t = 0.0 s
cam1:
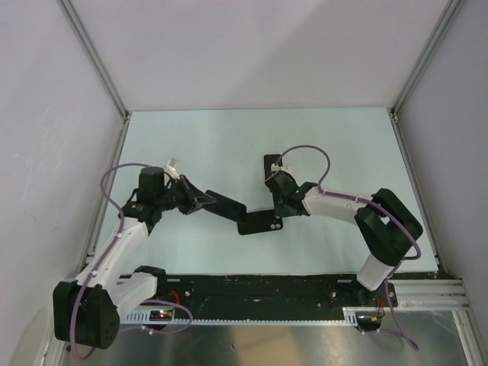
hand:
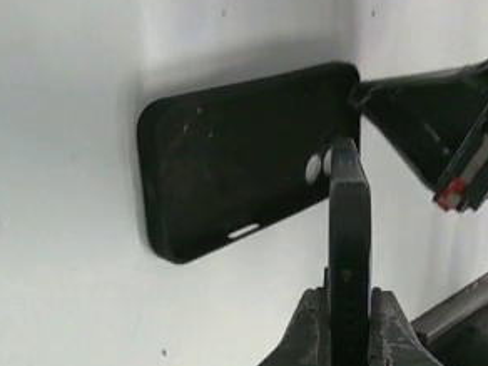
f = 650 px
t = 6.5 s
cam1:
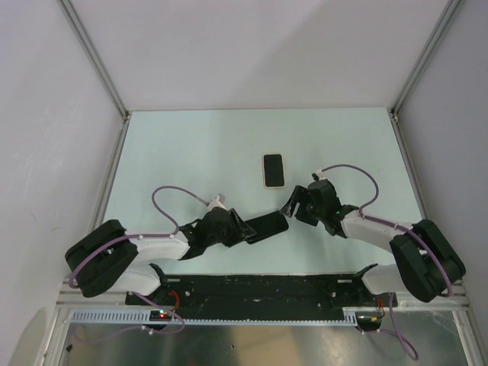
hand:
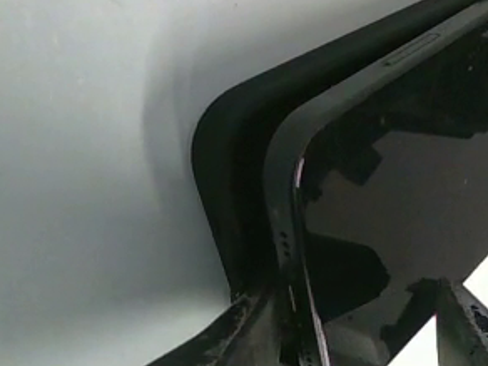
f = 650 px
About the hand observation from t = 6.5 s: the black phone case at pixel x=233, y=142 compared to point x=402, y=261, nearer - The black phone case at pixel x=233, y=142
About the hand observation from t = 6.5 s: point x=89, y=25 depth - 11.5 centimetres
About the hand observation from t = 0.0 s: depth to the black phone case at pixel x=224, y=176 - 32.3 centimetres
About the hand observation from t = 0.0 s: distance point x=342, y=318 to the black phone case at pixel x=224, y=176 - 21.5 centimetres
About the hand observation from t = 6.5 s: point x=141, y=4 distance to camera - 12.0 centimetres
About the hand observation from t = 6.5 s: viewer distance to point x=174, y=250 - 13.8 centimetres
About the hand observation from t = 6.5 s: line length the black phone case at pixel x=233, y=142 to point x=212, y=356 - 4.3 centimetres
